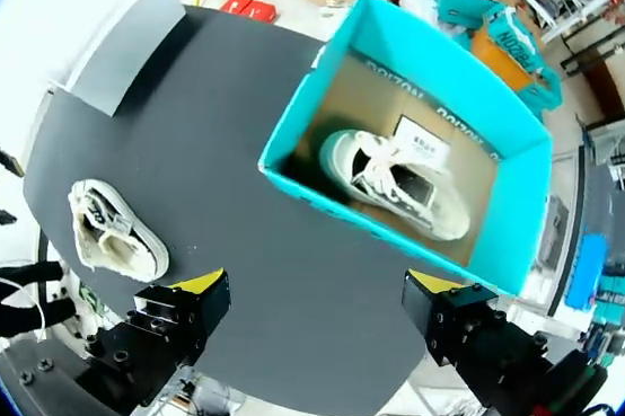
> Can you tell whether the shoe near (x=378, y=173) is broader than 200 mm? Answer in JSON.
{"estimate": false}
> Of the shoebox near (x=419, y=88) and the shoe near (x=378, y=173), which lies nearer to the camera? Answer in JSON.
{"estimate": "shoe"}
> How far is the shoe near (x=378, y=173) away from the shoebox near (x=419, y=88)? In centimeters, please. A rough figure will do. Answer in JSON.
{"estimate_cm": 20}
